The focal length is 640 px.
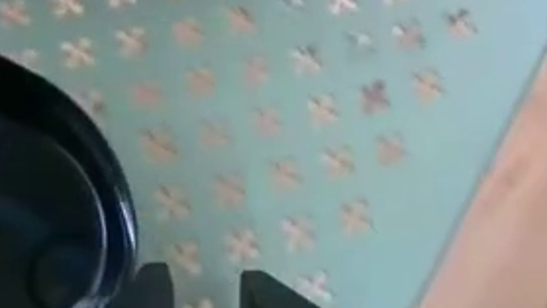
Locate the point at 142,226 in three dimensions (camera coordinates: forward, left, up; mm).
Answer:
(117, 25, -14)

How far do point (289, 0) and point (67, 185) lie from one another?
62 millimetres

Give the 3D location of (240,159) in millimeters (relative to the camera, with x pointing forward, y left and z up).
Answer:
(125, 7, -1)

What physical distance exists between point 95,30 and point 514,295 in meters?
0.238

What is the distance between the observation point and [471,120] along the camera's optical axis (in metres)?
0.138

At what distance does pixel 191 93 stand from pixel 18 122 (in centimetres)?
3.6

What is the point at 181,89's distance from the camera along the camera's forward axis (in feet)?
0.412

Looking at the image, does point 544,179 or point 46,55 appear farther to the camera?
point 544,179

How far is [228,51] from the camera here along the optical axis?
13.0 cm

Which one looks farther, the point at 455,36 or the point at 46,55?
the point at 455,36

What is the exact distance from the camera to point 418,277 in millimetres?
127

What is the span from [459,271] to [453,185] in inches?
6.79

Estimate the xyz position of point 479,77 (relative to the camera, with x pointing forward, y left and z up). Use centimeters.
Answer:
(14.1, -4.1, 1.6)

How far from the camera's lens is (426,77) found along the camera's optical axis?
0.454ft

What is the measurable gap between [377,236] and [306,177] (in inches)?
0.69

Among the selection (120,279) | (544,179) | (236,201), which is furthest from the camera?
(544,179)

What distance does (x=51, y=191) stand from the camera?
10.3cm

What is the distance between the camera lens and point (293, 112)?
13.0 centimetres

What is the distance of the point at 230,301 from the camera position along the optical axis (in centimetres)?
11.8

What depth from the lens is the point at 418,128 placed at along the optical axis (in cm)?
13.5

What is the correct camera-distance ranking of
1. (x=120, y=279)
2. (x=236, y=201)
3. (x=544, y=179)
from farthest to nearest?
(x=544, y=179) → (x=236, y=201) → (x=120, y=279)
